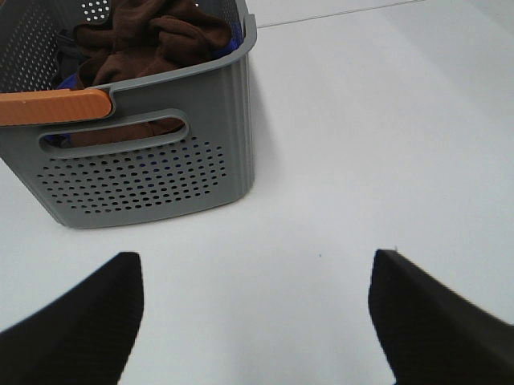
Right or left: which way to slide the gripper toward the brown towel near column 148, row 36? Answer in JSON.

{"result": "left"}

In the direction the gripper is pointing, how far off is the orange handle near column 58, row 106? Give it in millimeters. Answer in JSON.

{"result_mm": 185}

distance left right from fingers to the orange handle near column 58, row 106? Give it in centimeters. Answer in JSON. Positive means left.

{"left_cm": 14}

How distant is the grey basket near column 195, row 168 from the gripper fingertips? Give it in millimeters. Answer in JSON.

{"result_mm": 268}

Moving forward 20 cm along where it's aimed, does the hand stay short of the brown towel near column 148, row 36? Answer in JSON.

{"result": true}

